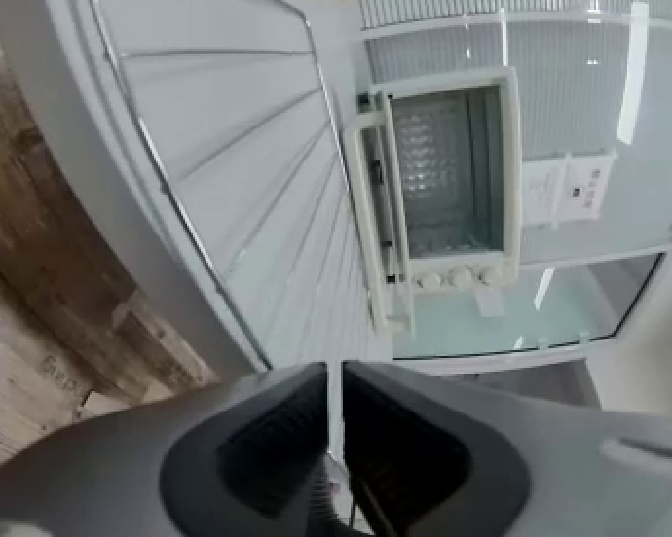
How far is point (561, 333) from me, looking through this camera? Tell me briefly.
181.0 centimetres, roughly.
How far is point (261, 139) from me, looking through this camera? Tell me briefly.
12.3 centimetres, roughly.
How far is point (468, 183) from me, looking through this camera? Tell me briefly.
69.4 centimetres, roughly.
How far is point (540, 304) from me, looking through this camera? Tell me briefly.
165.1 centimetres, roughly.
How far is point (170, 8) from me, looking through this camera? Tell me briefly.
6.1 centimetres, roughly.
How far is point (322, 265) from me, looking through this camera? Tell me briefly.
19.4 centimetres, roughly.
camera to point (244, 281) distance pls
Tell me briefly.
About 10.5 centimetres.
